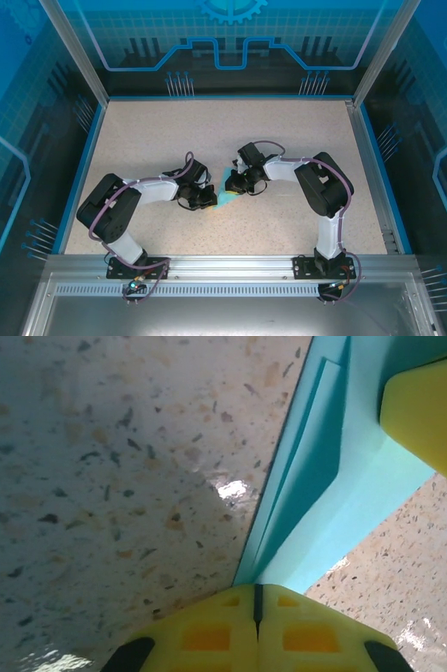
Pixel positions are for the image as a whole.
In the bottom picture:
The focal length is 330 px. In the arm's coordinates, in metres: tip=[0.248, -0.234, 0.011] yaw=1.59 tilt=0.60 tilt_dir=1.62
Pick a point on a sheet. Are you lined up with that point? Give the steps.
Sheet: pixel (357, 497)
Going straight down, the gripper lands at: (253, 596)
Offset right in the picture ≈ 0.037 m
Offset up in the picture ≈ 0.020 m
Picture right, in the arm's axes = (cos(yaw), sin(yaw)) = (cos(1.59), sin(1.59)) = (-0.019, 1.000)
Picture up, in the arm's axes = (-sin(yaw), cos(yaw)) = (-1.000, -0.019)
Move = offset right * picture right + offset up * picture up = 0.037 * (-0.019, 1.000) + 0.020 * (-1.000, -0.019) = (-0.021, 0.037) m
New position = tip + move = (0.248, -0.234) + (-0.021, 0.037) = (0.227, -0.197) m
Distance to move = sqrt((-0.021)^2 + 0.037^2) = 0.043 m
Lined up (within 0.02 m)? 0.043 >= 0.02, so no
